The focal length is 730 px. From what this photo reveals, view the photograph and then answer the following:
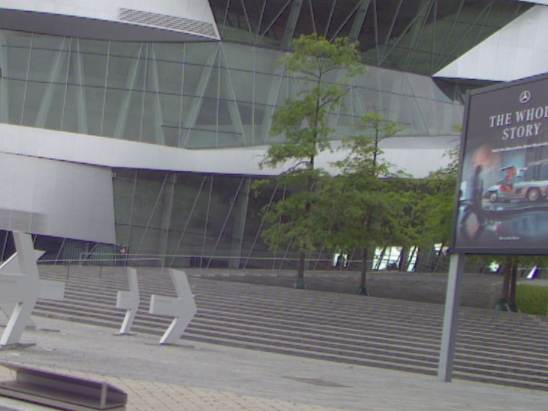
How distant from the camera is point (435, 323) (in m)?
28.5

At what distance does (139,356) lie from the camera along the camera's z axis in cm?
1256

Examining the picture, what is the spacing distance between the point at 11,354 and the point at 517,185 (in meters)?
11.3

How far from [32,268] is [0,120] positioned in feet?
149

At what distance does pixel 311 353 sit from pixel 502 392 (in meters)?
5.67

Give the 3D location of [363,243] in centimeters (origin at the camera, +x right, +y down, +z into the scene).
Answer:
(445, 196, 4017)

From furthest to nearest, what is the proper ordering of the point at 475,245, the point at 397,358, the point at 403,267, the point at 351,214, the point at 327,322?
the point at 403,267 → the point at 351,214 → the point at 327,322 → the point at 397,358 → the point at 475,245

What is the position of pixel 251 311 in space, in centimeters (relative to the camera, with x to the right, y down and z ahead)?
(-85, 377, 2718)

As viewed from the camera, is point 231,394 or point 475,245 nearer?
point 231,394

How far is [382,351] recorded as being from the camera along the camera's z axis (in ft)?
72.2

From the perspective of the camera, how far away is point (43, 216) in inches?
2096

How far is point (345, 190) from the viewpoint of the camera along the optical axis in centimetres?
4305

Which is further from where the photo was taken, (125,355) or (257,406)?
(125,355)

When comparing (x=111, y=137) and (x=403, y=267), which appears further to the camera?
(x=403, y=267)

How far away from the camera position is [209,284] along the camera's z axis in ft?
121

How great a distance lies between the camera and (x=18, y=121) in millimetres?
53157

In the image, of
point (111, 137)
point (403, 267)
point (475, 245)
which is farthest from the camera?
point (403, 267)

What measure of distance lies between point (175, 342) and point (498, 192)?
305 inches

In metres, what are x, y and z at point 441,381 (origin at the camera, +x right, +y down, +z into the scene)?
(3.69, 3.88, 17.52)

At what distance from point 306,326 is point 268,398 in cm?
1581

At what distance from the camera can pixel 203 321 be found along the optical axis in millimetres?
24063

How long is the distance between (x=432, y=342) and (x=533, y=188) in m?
8.88

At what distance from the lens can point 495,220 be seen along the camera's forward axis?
17263mm
